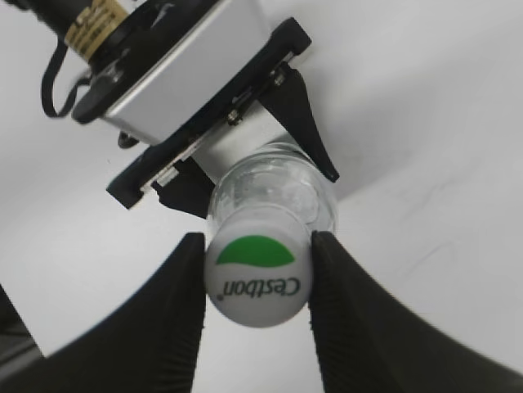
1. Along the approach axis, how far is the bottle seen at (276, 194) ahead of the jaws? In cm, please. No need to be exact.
4cm
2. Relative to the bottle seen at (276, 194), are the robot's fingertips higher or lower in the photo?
Lower
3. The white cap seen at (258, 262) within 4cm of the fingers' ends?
Yes
